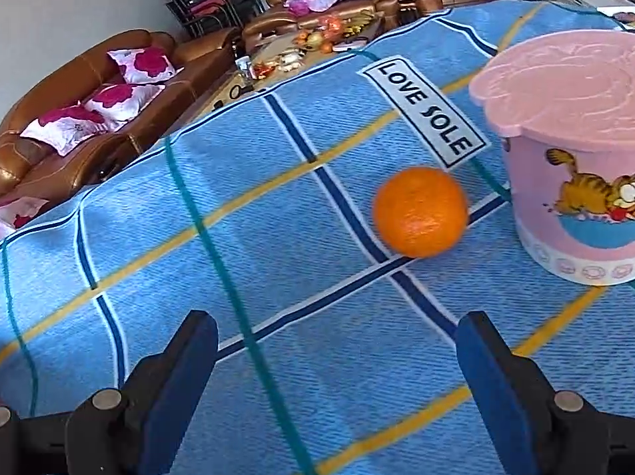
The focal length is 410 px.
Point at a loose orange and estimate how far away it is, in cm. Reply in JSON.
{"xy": [420, 211], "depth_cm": 18.6}
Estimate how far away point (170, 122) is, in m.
2.153
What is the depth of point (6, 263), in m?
0.226
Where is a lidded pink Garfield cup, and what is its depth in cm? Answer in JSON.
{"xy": [597, 163], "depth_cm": 11.3}
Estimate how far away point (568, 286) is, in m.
0.159
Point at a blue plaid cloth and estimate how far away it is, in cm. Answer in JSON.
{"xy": [264, 316], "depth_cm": 19.7}
